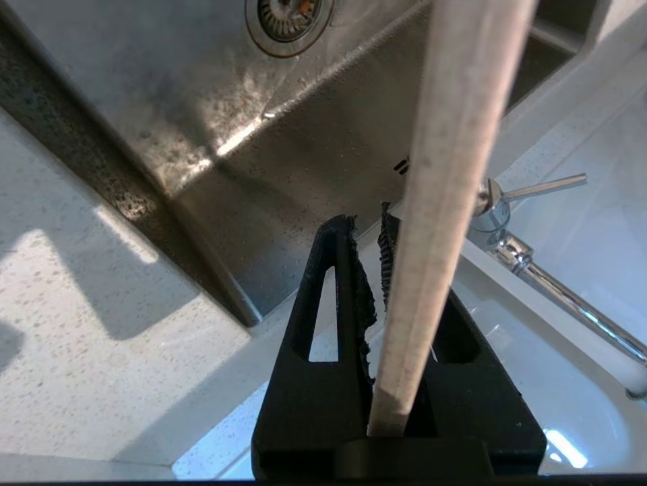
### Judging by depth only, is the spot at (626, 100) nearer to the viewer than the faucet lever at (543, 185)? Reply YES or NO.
NO

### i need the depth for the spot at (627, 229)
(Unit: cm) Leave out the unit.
49.7

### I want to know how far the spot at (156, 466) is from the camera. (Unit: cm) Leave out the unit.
44.0

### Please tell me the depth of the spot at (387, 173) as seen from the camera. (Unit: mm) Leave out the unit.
475

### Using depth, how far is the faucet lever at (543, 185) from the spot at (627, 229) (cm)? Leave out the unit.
18.2

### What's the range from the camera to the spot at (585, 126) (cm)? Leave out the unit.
56.5

